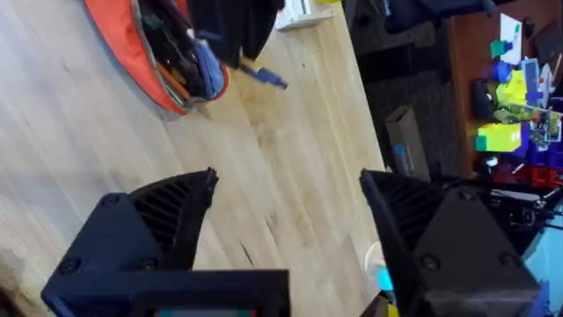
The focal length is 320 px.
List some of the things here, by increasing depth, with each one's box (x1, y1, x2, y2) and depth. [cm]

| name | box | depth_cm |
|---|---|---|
| orange pencil case | [85, 0, 229, 115] | 41.8 |
| white paper | [500, 13, 523, 65] | 155.2 |
| cardboard box | [384, 106, 430, 181] | 228.7 |

